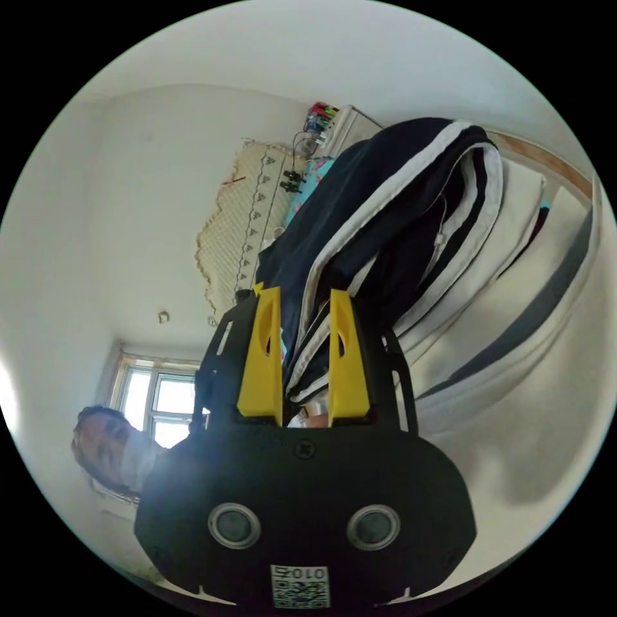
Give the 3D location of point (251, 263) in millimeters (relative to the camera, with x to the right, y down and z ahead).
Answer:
(-660, -583, 1913)

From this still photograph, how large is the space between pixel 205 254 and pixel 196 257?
12.3 cm

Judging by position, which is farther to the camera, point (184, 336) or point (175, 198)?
point (184, 336)

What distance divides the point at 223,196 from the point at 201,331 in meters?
1.925

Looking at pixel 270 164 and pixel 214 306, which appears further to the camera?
pixel 214 306

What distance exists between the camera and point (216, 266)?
1.860 meters

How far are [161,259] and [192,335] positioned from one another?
4.197 ft

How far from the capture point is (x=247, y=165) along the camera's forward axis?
4.220 feet

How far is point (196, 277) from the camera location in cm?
190.6

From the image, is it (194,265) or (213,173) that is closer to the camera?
(213,173)

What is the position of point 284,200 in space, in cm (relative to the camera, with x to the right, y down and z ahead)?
(-25.5, -113.3, 155.8)

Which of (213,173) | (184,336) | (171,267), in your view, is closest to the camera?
(213,173)

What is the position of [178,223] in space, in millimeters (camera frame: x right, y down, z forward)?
(-1411, -986, 1467)

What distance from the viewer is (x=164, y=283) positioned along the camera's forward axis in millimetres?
1831

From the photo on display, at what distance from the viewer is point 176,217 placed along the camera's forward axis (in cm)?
142.0

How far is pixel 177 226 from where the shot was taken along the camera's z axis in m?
1.483

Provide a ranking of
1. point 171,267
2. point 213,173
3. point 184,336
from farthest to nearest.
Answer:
point 184,336 → point 171,267 → point 213,173

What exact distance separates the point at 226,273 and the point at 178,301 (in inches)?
34.35

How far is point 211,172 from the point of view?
1253mm

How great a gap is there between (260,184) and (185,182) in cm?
79.2

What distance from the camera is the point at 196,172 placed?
3.970ft

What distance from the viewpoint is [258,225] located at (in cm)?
167.1

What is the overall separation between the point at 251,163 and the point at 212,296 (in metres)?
1.597
